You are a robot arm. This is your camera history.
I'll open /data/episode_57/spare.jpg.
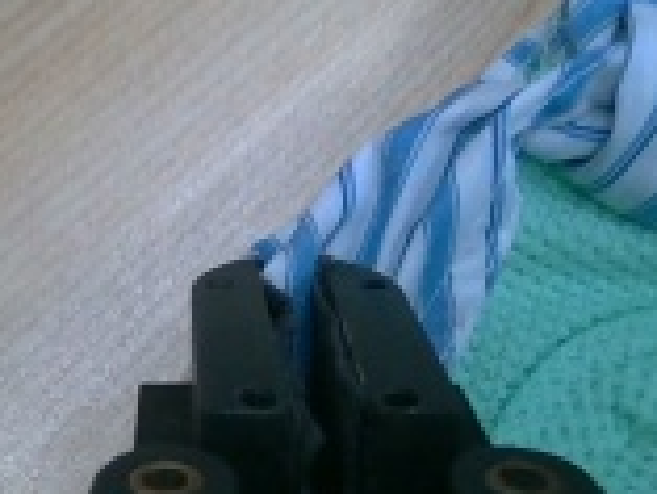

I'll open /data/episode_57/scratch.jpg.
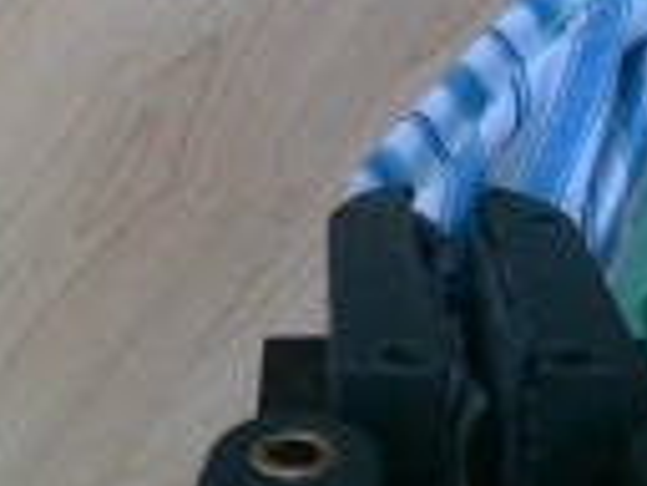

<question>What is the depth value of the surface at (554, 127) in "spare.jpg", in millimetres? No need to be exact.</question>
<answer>107</answer>
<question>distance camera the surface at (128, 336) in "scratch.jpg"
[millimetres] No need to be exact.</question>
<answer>257</answer>
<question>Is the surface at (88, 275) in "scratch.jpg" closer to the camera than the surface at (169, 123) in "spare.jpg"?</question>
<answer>no</answer>
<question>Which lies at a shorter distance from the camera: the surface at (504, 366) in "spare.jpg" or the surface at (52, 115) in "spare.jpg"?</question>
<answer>surface at (504, 366) in "spare.jpg"</answer>
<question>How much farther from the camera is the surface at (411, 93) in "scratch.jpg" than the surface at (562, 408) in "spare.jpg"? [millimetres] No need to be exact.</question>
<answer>162</answer>
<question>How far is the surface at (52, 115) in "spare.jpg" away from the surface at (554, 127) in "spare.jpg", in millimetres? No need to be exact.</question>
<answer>65</answer>
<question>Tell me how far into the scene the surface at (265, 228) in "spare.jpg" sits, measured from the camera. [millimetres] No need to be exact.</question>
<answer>124</answer>
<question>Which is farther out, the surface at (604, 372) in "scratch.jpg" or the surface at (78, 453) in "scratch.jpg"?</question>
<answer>surface at (78, 453) in "scratch.jpg"</answer>
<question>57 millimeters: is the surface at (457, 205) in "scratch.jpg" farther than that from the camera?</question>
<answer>yes</answer>
